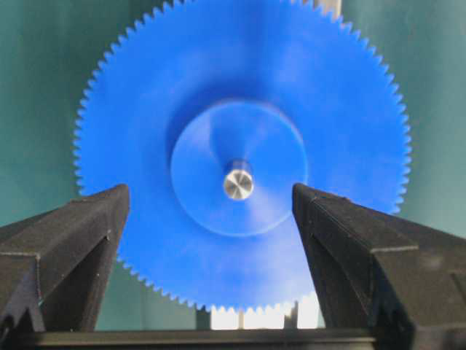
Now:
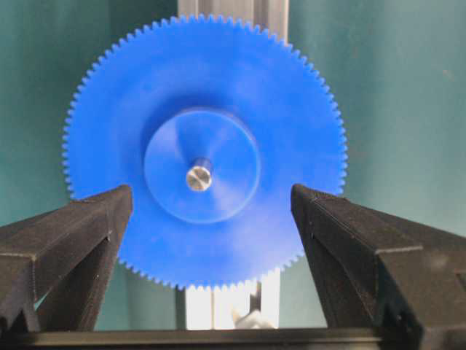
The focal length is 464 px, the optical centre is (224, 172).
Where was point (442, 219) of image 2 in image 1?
out of view
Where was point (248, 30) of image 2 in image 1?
[298, 6]
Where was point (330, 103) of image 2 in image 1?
[394, 95]
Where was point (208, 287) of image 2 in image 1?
[239, 309]
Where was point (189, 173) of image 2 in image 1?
[228, 179]
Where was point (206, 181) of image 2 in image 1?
[247, 187]
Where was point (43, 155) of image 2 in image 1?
[50, 155]
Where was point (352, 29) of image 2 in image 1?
[409, 11]
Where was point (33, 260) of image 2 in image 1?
on the gripper
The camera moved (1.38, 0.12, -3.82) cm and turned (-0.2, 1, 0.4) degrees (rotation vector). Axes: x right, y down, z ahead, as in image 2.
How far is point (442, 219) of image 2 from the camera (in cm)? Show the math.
Same point in image 1: out of view, so can't triangulate
Estimated depth ≈ 30.4 cm
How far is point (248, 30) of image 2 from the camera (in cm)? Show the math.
Same point in image 1: (298, 6)
Lens distortion: small
With the camera's turn undone = (298, 6) rotated by (0.2, -1, -0.4) degrees = (289, 4)
Shift in x = 289 - 248 = 41 px
Pixels from centre = 289 - 224 = 65 px
Depth = (focal length · move right - pixels from centre · move ahead) / shift = (464 · 1.38 - 65 · (-3.82)) / 41 = (640.32 - (-248.3)) / 41 = 888.62 / 41 = 21.7 cm
